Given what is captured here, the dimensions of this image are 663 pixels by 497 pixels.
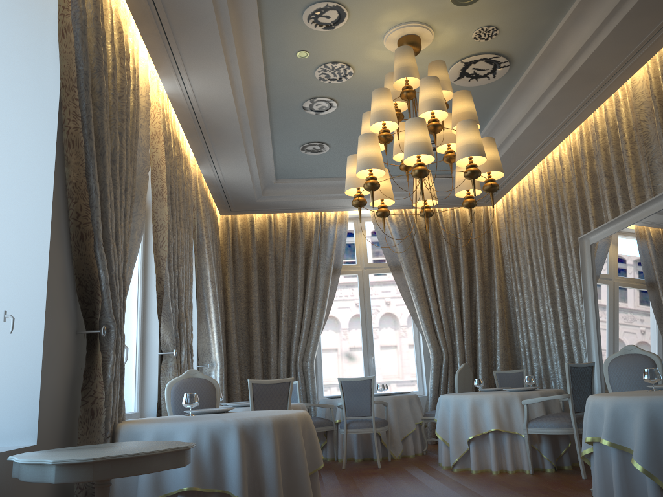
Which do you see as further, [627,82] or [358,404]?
[358,404]

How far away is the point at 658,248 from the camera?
5.61m

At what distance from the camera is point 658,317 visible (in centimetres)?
555

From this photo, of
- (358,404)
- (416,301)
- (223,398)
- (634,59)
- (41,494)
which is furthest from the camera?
(416,301)

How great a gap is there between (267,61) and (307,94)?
2.69ft

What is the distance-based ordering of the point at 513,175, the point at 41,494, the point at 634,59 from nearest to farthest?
the point at 41,494 → the point at 634,59 → the point at 513,175

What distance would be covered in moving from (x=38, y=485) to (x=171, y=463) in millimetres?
1142

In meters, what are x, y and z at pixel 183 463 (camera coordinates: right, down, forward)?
(-0.68, 1.00, 2.66)

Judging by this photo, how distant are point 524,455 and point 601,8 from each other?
4.51m

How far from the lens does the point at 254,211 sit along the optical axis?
10.1 m

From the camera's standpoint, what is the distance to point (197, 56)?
5.36 metres

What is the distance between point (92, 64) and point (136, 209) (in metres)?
1.40

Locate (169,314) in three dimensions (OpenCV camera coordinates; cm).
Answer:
(-170, 70, 603)

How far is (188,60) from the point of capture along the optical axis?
213 inches

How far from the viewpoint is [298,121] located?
734cm

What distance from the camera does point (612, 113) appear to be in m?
6.81

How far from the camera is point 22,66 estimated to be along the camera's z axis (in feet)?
12.3

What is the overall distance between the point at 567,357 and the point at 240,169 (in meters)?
5.28

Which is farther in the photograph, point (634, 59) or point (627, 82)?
point (627, 82)

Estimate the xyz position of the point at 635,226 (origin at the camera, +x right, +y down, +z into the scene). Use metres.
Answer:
(3.18, -0.23, 6.01)

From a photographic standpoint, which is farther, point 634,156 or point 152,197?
point 634,156

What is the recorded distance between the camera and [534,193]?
9.07 metres

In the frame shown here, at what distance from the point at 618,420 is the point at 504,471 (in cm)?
272
